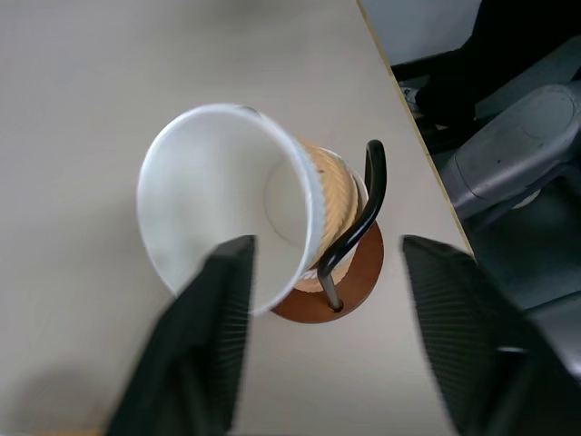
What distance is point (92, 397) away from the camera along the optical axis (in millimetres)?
264

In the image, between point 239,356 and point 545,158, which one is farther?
point 545,158

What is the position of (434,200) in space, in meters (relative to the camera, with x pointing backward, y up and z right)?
(-0.277, 0.015, 0.111)

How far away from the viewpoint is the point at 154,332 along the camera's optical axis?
0.219ft

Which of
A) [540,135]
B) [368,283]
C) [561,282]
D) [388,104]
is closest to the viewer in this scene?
[368,283]

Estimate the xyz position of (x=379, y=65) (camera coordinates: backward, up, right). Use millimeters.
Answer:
(-332, 144, 83)

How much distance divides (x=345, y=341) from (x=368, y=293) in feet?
0.119

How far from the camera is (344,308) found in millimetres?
243

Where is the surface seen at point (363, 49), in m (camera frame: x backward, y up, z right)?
(-0.341, 0.164, 0.070)

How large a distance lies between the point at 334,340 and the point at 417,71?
3.034 ft

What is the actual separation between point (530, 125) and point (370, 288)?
0.984 feet

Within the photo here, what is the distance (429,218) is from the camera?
272mm

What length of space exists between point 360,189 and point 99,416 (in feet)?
0.815

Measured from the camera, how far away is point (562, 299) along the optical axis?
0.434 m

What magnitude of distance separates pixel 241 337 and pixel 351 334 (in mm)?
180

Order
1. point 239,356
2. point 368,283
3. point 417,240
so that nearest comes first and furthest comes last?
point 239,356 → point 417,240 → point 368,283

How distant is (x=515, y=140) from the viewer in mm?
409

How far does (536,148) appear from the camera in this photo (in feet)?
1.287

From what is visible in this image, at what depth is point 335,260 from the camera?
0.494 feet

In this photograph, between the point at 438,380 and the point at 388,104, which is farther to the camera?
the point at 388,104

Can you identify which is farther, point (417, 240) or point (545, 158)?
point (545, 158)

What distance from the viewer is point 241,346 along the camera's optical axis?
81 mm

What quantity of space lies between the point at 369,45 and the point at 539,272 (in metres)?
0.897
